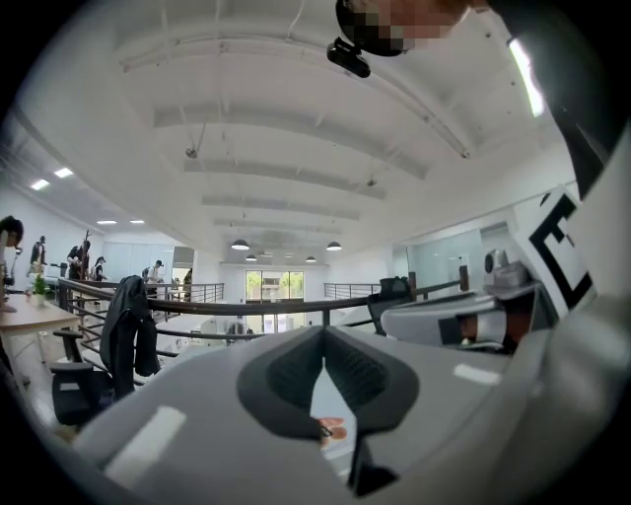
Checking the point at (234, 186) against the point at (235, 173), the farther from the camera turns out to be the point at (234, 186).
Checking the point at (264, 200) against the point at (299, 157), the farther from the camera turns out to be the point at (264, 200).
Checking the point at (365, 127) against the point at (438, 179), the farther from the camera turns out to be the point at (438, 179).
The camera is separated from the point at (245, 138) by 2.2 m.
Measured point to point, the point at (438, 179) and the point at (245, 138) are 4.2 m apart.
